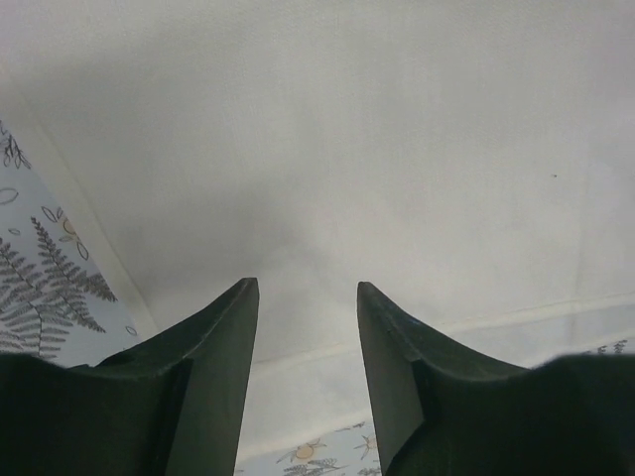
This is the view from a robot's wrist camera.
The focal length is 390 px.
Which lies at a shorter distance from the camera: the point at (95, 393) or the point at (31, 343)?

The point at (95, 393)

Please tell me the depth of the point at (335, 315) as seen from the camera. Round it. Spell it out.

Twenty-one centimetres

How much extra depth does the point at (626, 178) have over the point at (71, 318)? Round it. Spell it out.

Three centimetres

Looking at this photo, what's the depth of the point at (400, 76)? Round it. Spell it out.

Seventeen centimetres

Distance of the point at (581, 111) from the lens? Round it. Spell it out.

Nineteen centimetres

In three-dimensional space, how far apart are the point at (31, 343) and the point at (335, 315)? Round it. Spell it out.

Fifteen centimetres

